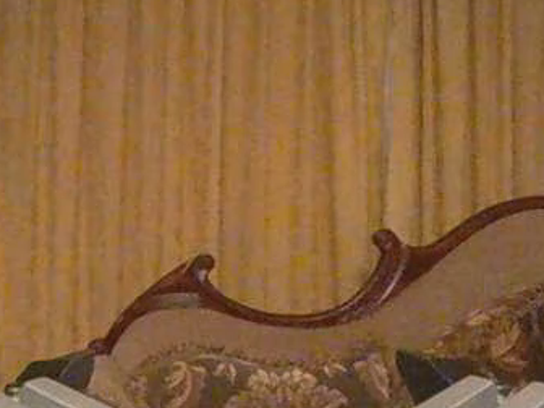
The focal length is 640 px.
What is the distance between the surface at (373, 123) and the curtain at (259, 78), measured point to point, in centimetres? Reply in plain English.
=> Best guess: 47 centimeters.
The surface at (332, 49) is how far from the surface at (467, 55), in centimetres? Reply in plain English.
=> Roughly 53 centimeters in a straight line.
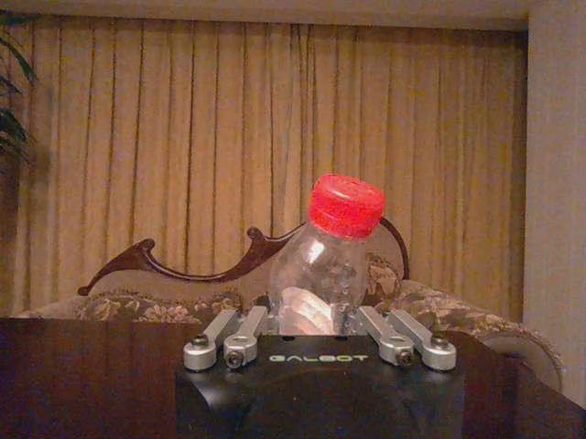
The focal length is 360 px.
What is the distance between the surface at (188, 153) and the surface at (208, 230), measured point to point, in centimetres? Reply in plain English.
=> Best guess: 53 centimeters.
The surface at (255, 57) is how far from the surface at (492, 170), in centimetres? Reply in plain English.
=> Roughly 177 centimeters in a straight line.
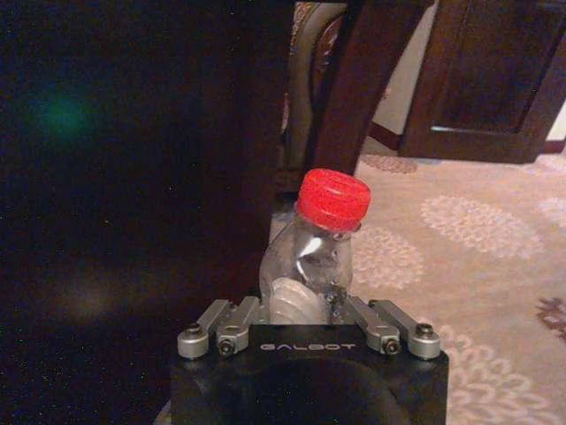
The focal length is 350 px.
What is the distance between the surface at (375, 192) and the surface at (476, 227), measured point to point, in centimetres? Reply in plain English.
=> Best guess: 41 centimeters.
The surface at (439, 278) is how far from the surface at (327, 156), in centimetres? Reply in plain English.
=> Roughly 76 centimeters in a straight line.
